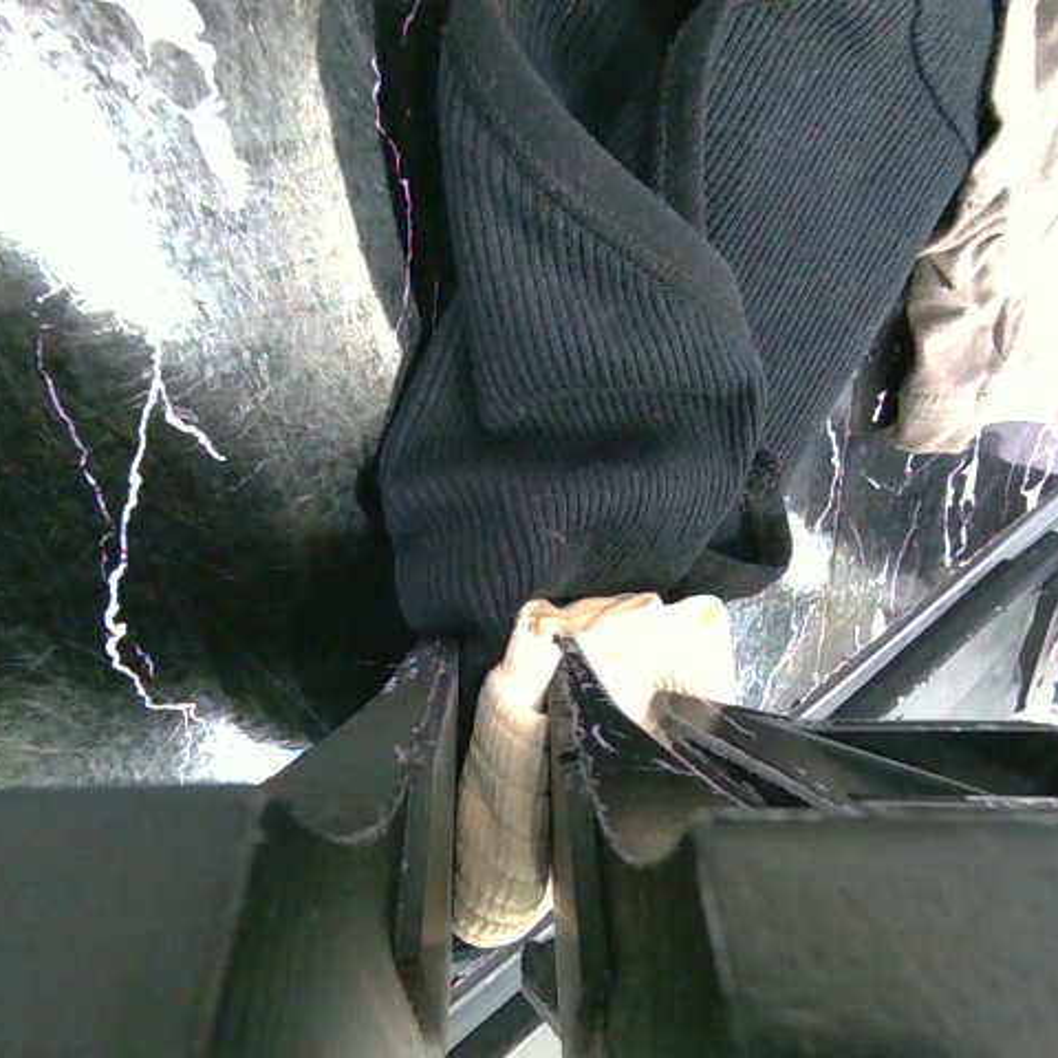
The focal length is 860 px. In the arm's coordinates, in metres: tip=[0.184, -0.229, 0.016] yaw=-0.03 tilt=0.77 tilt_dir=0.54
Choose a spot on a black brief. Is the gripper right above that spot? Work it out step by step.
Black brief: pixel (583, 333)
Spot straight below the gripper: (471, 622)
Offset right in the image ≈ 0.004 m
Offset up in the image ≈ 0.056 m
Image right, in the arm's axes = (cos(yaw), sin(yaw)) = (cos(-0.03), sin(-0.03)) = (1.000, -0.030)
Image up, in the arm's axes = (-sin(yaw), cos(yaw)) = (0.030, 1.000)
Move = offset right × image right + offset up × image up = 0.004 × (1.000, -0.030) + 0.056 × (0.030, 1.000) = (0.006, 0.056) m
Target = tip + move = (0.184, -0.229) + (0.006, 0.056) = (0.190, -0.173) m
Length of the move = √(0.006² + 0.056²) = 0.056 m
Lined up (within 0.02 m)? 0.056 ≥ 0.02, so no
